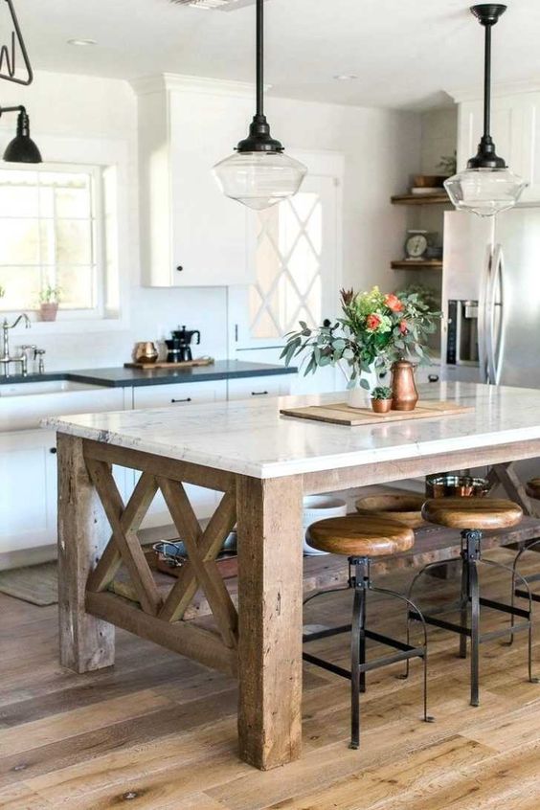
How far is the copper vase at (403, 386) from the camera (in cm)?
410.2
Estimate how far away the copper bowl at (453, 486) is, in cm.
439.5
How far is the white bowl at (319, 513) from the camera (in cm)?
413.3
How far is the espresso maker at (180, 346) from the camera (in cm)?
660.9
